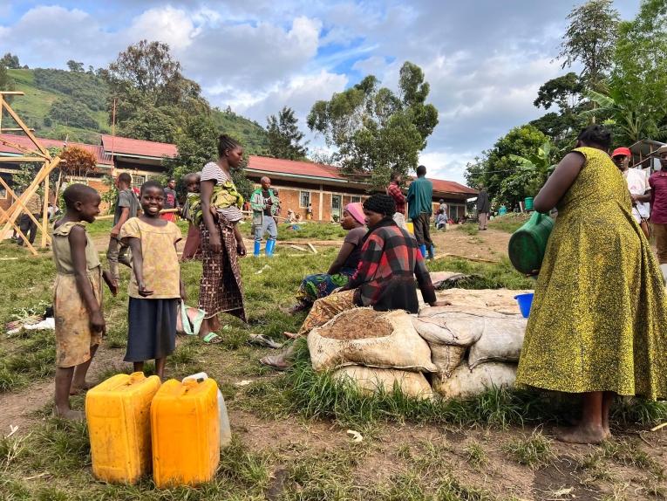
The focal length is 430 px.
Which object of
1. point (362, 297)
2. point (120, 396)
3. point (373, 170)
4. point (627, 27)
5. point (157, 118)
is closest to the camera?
point (120, 396)

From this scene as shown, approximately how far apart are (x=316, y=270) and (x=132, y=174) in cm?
1803

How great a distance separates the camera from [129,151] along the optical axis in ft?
71.4

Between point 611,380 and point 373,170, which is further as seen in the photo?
point 373,170

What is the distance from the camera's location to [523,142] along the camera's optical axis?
25750 mm

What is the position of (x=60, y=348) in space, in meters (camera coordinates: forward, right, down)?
(2.58, -1.64, 0.59)

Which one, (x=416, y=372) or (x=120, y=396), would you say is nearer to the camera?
(x=120, y=396)

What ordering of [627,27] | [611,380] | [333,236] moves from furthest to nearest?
[627,27] → [333,236] → [611,380]

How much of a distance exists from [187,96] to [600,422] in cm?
4533

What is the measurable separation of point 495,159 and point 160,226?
1081 inches

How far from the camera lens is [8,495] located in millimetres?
1852

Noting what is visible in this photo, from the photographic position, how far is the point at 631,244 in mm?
2365

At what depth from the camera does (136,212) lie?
25.3ft

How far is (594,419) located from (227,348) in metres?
2.95

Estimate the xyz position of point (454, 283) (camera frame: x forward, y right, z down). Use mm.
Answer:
(6355, 1788, 482)

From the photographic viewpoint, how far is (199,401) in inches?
73.9

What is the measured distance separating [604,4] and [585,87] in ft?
15.4

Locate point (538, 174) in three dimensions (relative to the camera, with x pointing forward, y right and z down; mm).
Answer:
(19781, 9408, -3503)

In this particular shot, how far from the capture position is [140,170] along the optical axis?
2245 centimetres

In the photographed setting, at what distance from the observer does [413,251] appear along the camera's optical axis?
11.4ft

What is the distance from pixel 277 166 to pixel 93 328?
23.6m

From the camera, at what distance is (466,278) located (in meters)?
6.51

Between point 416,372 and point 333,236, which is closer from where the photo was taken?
point 416,372
